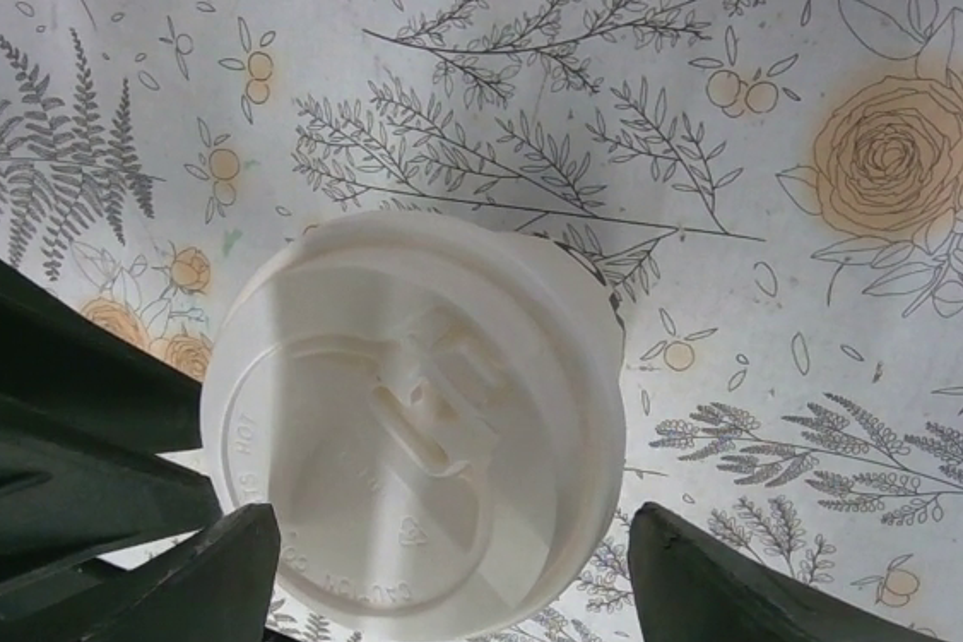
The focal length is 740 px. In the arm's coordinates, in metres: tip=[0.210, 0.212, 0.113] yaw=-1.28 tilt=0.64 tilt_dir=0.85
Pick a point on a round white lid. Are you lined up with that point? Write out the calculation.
Round white lid: at (414, 420)
Going straight down, the gripper lands at: (449, 510)
Error right in the image ≈ -0.001 m
Error up in the image ≈ 0.024 m
Image right, in the arm's axes = (cos(yaw), sin(yaw)) = (cos(-1.28), sin(-1.28)) = (0.287, -0.958)
Image up, in the arm's axes = (-sin(yaw), cos(yaw)) = (0.958, 0.287)
Move = error right × image right + error up × image up = -0.001 × (0.287, -0.958) + 0.024 × (0.958, 0.287) = (0.023, 0.008) m
New position = tip + move = (0.210, 0.212) + (0.023, 0.008) = (0.233, 0.220) m
Length of the move = √(0.023² + 0.008²) = 0.024 m
Lined up (within 0.02 m)? 0.024 ≥ 0.02, so no
